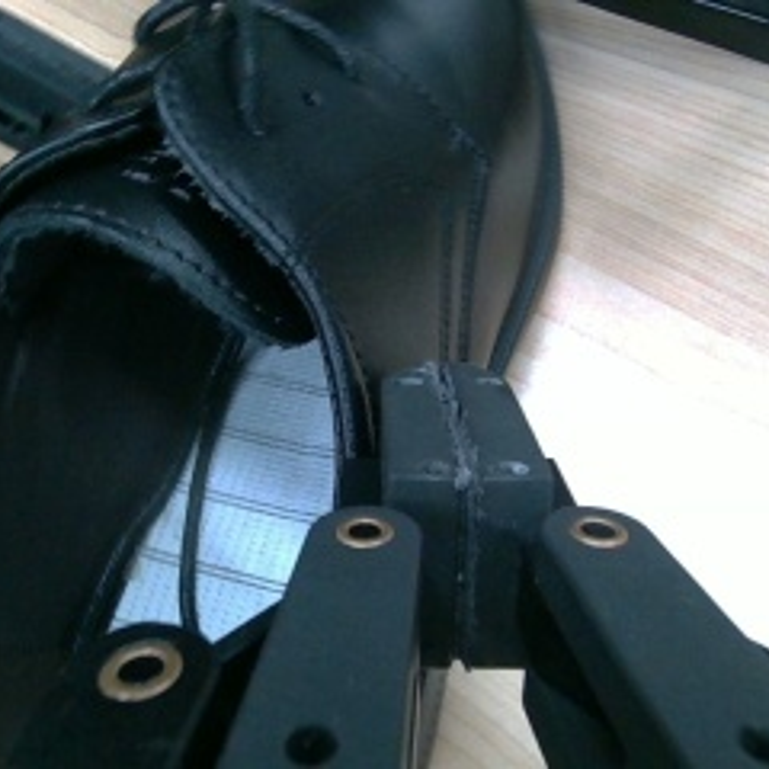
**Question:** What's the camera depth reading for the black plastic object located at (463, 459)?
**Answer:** 10.5 centimetres.

